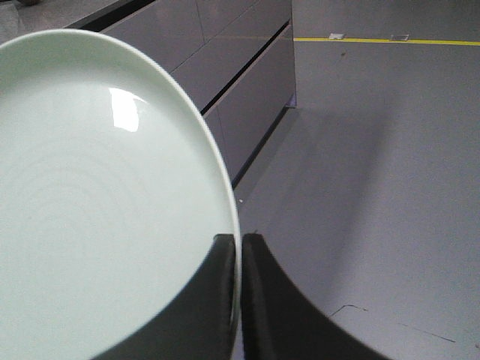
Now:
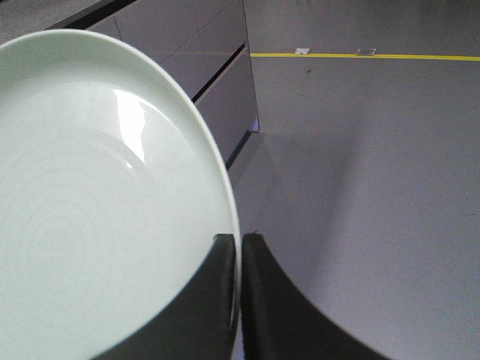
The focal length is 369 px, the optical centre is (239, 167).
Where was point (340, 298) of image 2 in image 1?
[374, 246]
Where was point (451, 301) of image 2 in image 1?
[476, 250]
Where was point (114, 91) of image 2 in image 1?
moved
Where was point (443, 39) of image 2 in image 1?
[476, 27]
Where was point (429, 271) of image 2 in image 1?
[456, 225]
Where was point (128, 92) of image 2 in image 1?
moved
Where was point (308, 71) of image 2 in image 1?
[343, 54]
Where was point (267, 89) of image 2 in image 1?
[302, 70]
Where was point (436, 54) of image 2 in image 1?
[469, 40]
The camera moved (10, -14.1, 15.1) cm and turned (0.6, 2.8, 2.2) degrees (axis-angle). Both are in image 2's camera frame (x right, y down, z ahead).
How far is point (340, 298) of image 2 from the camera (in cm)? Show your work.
Same point in image 1: (374, 246)
Lens distortion: small
Without the rotation = (374, 246) rotated by (-0.6, -2.8, -2.2) degrees = (357, 244)
Disparity in y = 244 - 298 = -54 px
Pixels from centre = 244 - 167 = 77 px
Depth = (focal length · move down - pixels from centre · move ahead) / disparity = (369 · (-14.1) - 77 · 15.1) / (-54) = (-5202.9 - 1162.7) / (-54) = -6365.6 / (-54) = 117.9 cm
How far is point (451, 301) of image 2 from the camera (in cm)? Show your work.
Same point in image 1: (476, 250)
Lens distortion: small
Without the rotation = (476, 250) rotated by (-0.6, -2.8, -2.2) degrees = (455, 243)
Disparity in y = 243 - 301 = -58 px
Pixels from centre = 243 - 167 = 76 px
Depth = (focal length · move down - pixels from centre · move ahead) / disparity = (369 · (-14.1) - 76 · 15.1) / (-58) = (-5202.9 - 1147.6) / (-58) = -6350.5 / (-58) = 109.5 cm
